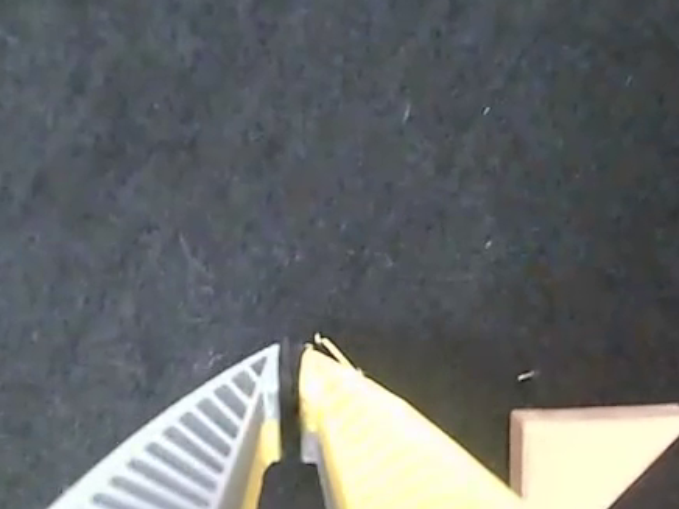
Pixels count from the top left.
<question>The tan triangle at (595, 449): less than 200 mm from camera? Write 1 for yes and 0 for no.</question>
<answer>1</answer>
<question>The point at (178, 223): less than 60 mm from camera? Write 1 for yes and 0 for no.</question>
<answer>0</answer>
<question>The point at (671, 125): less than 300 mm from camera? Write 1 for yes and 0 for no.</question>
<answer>1</answer>
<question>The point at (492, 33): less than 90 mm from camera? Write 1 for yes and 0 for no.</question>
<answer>0</answer>
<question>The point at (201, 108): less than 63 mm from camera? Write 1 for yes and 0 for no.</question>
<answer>0</answer>
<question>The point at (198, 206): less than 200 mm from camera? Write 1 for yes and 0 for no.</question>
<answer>1</answer>
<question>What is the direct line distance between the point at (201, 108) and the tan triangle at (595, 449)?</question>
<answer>~96 mm</answer>
